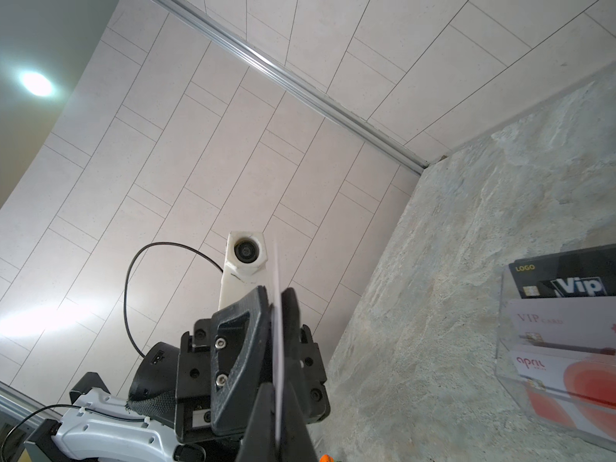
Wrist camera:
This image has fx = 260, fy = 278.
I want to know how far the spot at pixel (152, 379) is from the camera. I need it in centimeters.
22.3 cm.
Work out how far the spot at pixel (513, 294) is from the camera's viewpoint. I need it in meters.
0.275 m.
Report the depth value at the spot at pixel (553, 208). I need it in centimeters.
36.5 cm.
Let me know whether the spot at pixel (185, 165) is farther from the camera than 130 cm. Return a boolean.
False
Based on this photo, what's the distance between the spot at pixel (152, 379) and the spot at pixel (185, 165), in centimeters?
61.4 cm.
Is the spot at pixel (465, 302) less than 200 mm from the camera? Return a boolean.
False
